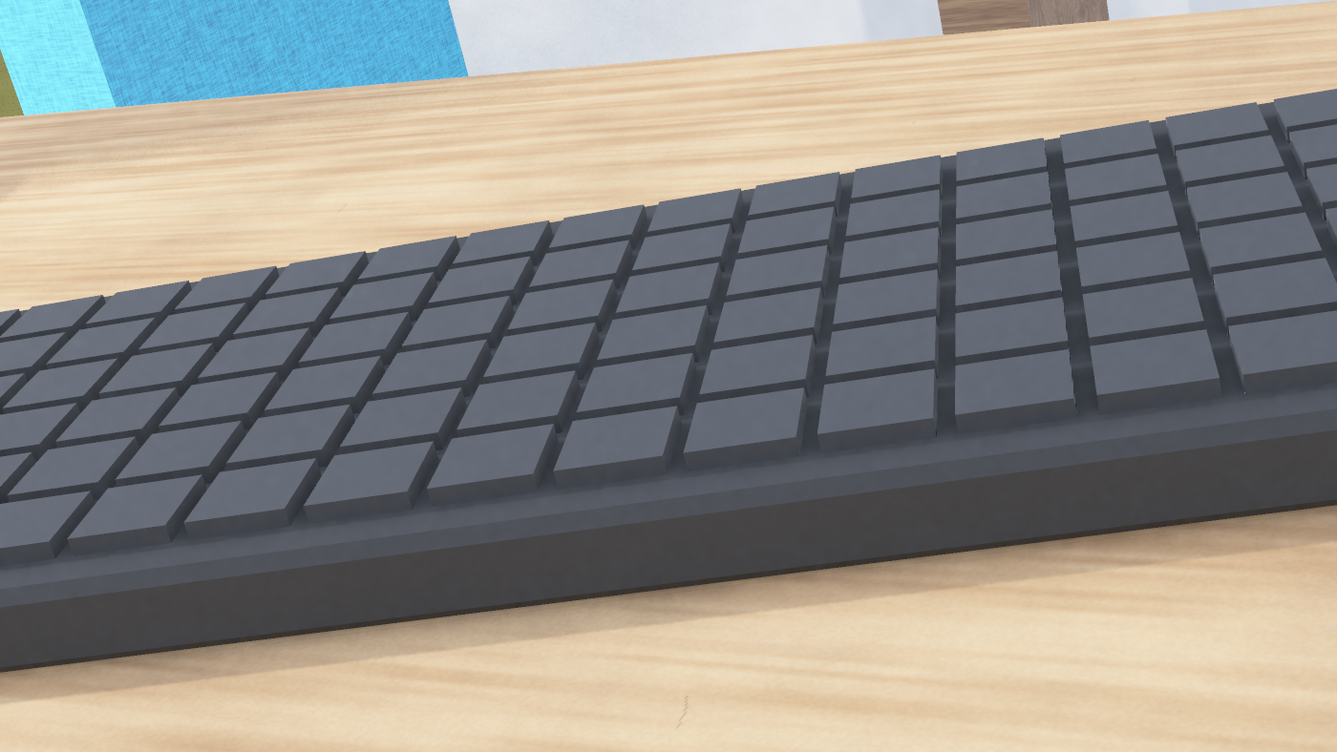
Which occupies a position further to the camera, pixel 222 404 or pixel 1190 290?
pixel 222 404

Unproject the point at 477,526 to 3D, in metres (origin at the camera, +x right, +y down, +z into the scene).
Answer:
(-0.027, 0.021, 0.280)

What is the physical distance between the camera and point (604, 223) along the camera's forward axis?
37.8 centimetres

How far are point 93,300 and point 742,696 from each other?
8.13 inches

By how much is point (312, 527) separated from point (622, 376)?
53 millimetres

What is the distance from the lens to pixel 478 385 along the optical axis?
0.327 meters

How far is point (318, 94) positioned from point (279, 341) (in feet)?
0.852

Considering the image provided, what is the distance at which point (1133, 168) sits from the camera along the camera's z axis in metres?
0.343

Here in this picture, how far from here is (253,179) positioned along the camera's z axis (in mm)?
529

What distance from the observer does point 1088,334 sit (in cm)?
29.3

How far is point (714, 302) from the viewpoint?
0.336 m

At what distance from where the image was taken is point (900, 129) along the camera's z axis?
44.7 centimetres

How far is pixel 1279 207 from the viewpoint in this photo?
0.313 meters

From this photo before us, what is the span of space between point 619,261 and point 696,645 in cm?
10.9

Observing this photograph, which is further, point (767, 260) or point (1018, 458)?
point (767, 260)

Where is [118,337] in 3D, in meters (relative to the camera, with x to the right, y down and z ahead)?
(-0.104, -0.007, 0.380)
